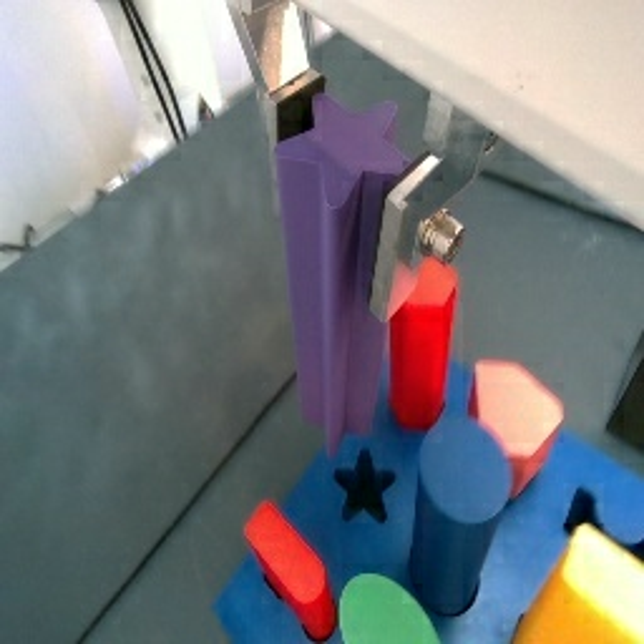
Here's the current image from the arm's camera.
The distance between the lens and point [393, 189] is 4 in.
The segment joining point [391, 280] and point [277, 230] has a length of 12 in.
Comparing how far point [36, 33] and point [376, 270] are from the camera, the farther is point [36, 33].
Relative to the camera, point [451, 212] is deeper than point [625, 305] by 5 in.
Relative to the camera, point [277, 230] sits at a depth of 16 in.
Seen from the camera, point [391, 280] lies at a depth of 5 in.
